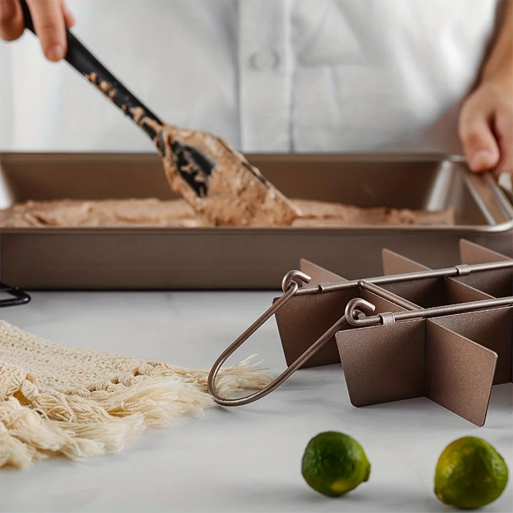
Query: open gripper how much for the green lime located at <470, 474> in inches?
Result: About 1.7 inches.
Query: In this picture, how far from the camera is the green lime located at <470, 474> in inches?
Result: About 27.1 inches.
